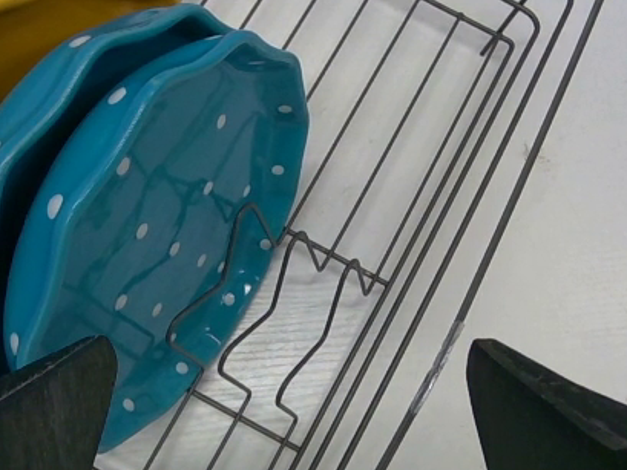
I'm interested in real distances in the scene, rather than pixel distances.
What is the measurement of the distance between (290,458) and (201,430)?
55 millimetres

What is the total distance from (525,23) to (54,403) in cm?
42.8

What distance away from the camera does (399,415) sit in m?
0.36

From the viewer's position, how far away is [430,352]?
369mm

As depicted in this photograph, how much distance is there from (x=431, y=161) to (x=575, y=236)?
108 millimetres

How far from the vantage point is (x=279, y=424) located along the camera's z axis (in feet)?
1.14

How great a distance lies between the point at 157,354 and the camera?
30.4 cm

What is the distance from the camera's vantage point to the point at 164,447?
335mm

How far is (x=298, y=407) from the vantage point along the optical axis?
352 mm

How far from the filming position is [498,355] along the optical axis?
0.13 meters

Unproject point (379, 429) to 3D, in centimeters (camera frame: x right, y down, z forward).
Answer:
(4.0, 11.7, 35.3)

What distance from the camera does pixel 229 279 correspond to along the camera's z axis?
0.34m

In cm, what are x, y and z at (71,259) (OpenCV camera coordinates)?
(-8.0, 0.8, 19.7)

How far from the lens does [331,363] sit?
36.1 centimetres

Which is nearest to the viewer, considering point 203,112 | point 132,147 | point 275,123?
point 132,147

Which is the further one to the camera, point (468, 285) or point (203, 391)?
point (468, 285)

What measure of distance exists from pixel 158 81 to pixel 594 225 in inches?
12.58

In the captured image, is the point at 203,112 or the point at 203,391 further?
the point at 203,391

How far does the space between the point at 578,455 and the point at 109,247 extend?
182 millimetres

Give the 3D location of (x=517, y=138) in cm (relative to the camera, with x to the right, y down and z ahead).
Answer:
(13.9, -6.5, 41.5)

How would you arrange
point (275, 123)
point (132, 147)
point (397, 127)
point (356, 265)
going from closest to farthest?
point (132, 147)
point (275, 123)
point (356, 265)
point (397, 127)

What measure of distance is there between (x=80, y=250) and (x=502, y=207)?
0.936 ft

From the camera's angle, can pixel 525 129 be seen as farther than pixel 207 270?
Yes
